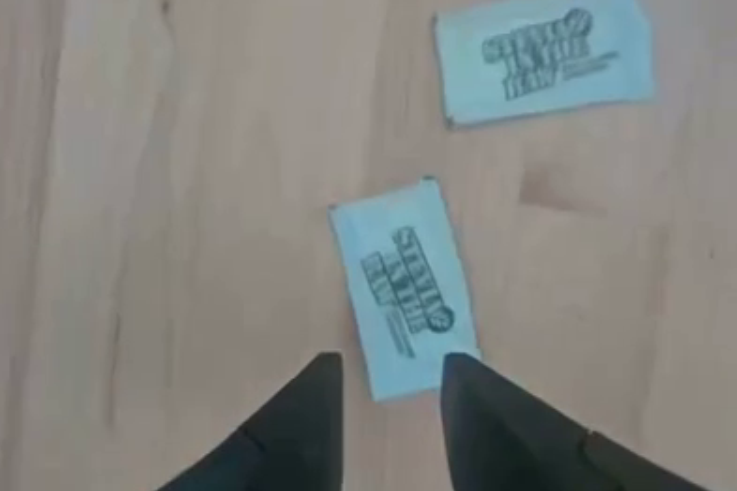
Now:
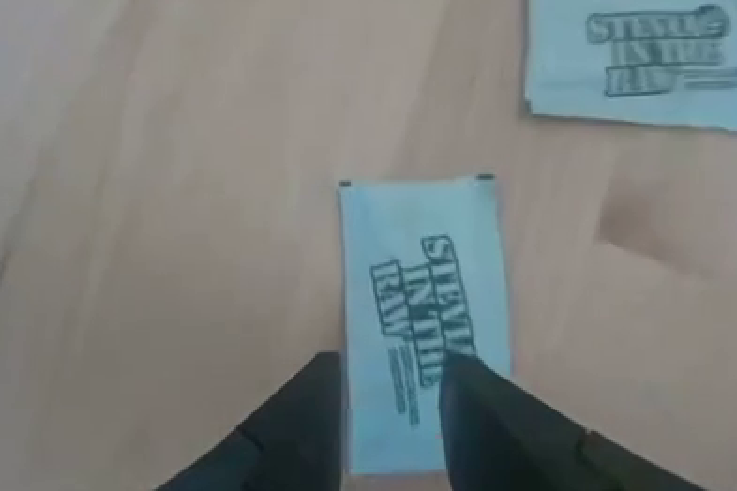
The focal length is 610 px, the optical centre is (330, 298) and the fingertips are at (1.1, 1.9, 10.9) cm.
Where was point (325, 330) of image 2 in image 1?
[337, 308]
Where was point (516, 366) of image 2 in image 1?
[474, 305]
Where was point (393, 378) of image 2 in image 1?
[390, 331]
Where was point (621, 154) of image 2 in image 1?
[526, 138]
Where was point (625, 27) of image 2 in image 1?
[511, 43]
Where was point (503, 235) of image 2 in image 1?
[449, 217]
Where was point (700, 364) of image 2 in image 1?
[608, 280]
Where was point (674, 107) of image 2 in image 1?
[559, 95]
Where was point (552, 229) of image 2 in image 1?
[484, 204]
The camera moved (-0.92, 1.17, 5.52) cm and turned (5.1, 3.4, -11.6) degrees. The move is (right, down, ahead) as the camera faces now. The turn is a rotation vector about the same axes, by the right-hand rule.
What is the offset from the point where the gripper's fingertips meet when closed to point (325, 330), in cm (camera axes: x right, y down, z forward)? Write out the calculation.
Same point in image 1: (337, 308)
Lens distortion: small
Corrected for the turn = (337, 308) rotated by (-5.1, -3.4, 11.6) degrees = (293, 360)
Disparity in x = 293 - 325 = -32 px
Pixels from centre = 293 - 330 = -37 px
Depth = (focal length × move right - pixels from centre × move ahead) / disparity = (610 × (-0.92) - (-37) × 5.52) / (-32) = (-561.2 - (-204.24)) / (-32) = -356.96 / (-32) = 11.2 cm
Right of the camera = (x - centre x) × depth / focal length = (325 - 330) × 11.2 / 610 = -0.1 cm
Down from the camera = (y - centre y) × depth / focal length = (330 - 298) × 11.2 / 610 = 0.6 cm
From the fingertips = (right, down, depth) - fingertips = (-0.1, 0.6, 11.2) - (1.1, 1.9, 10.9) = (-1.2, -1.3, 0.3) cm
If I closed now, would that point be between the fingertips? maybe
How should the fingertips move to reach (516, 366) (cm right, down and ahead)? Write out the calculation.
Same point in image 1: (474, 305)
Lens distortion: small
Corrected for the turn = (474, 305) rotated by (-5.1, -3.4, 11.6) degrees = (428, 384)
Disparity in x = 428 - 516 = -88 px
Pixels from centre = 428 - 330 = 98 px
Depth = (focal length × move right - pixels from centre × move ahead) / disparity = (610 × (-0.92) - 98 × 5.52) / (-88) = (-561.2 - 540.96) / (-88) = -1102.16 / (-88) = 12.5 cm
Right of the camera = (x - centre x) × depth / focal length = (516 - 330) × 12.5 / 610 = 3.8 cm
Down from the camera = (y - centre y) × depth / focal length = (366 - 298) × 12.5 / 610 = 1.4 cm
From the fingertips = (right, down, depth) - fingertips = (3.8, 1.4, 12.5) - (1.1, 1.9, 10.9) = (2.7, -0.5, 1.6) cm
If I closed now, would that point be between the fingertips? no
